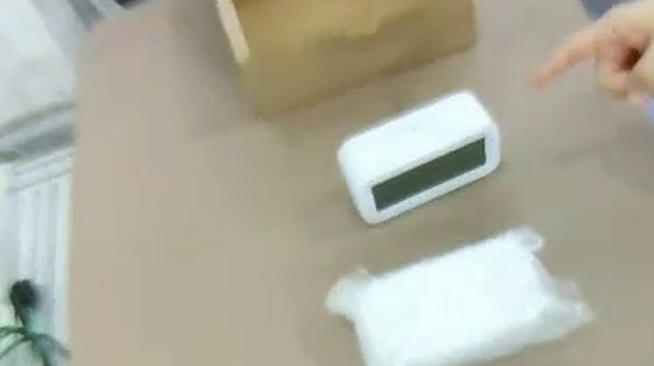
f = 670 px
Q: How big is the unwrapped clock near (419, 157) along its longest side? Measure in centimeters. Roughly is fine. Number only.
A: 14
Q: How far apart, point to point, are the unwrapped clock near (419, 157) and the wrapped clock near (455, 308)? Measure in centimeters. Roughly is fine. Number only.
A: 13
Q: What's the depth to the wrapped clock near (455, 308)? Measure in centimeters. Roughly is fine. Number only.
A: 50
